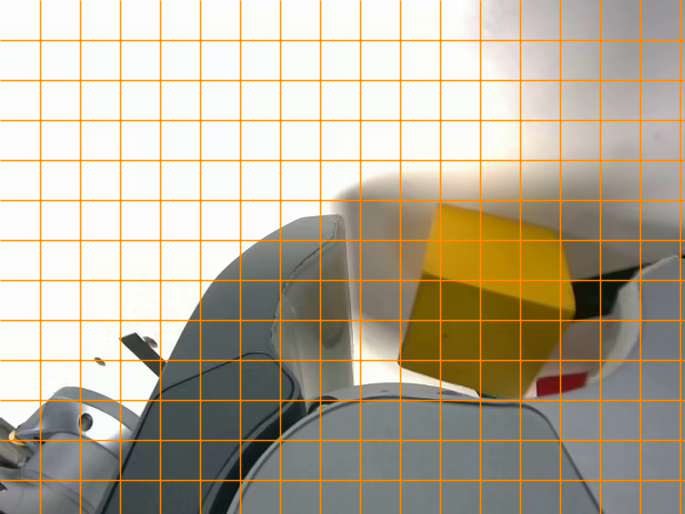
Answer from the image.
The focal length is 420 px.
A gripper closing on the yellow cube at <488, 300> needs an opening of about 4 cm.
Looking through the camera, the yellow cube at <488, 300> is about 11 cm away.
